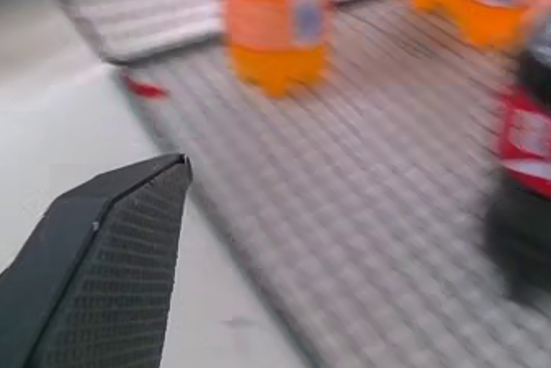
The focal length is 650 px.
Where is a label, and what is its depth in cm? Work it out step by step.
Location: (259, 23)
Edges: (226, 23), (328, 19)
Apparent size = √((328 − 226)² + (23 − 19)²) = 102 px
Real size ≈ 5.5 cm
Distance from the camera = focal length × real size ÷ apparent size = 650 × 5.5 ÷ 102 = 35.0 cm
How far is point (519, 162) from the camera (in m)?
0.22
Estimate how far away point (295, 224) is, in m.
0.29
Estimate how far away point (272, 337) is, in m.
0.25
